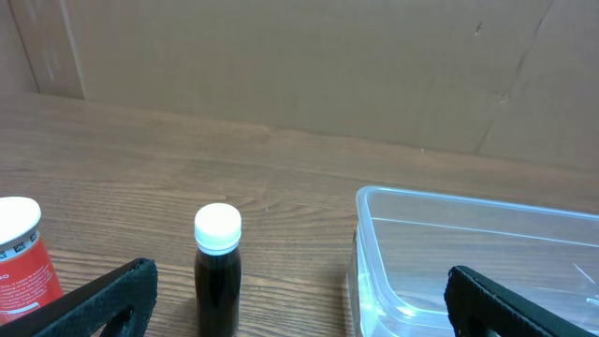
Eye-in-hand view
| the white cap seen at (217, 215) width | 0.028 m |
